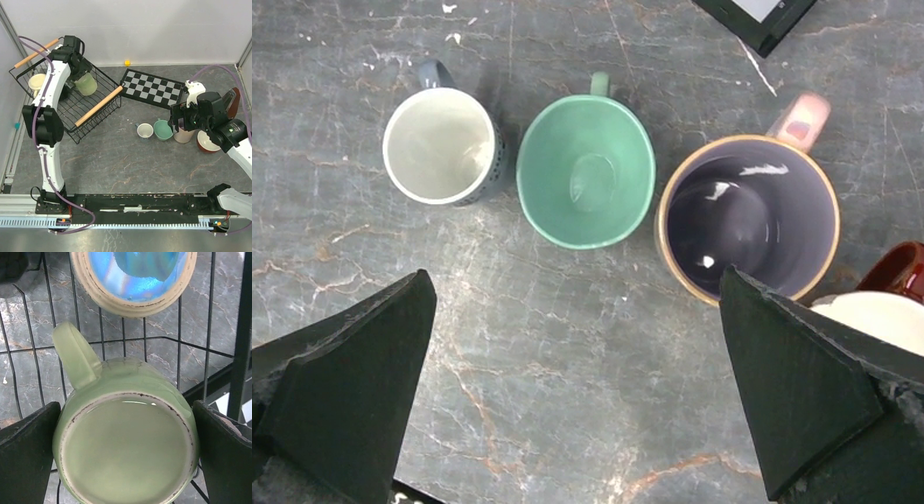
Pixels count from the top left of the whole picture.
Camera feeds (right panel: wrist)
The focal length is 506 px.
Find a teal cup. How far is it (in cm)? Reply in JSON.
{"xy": [586, 172], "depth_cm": 36.8}
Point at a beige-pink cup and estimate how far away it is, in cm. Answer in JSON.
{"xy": [748, 218], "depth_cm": 35.5}
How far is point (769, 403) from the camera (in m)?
0.110
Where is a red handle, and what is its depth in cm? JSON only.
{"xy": [918, 270], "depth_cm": 27.4}
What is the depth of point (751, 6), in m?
0.326
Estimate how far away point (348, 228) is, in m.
0.393
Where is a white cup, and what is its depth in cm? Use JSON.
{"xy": [439, 146], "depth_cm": 33.6}
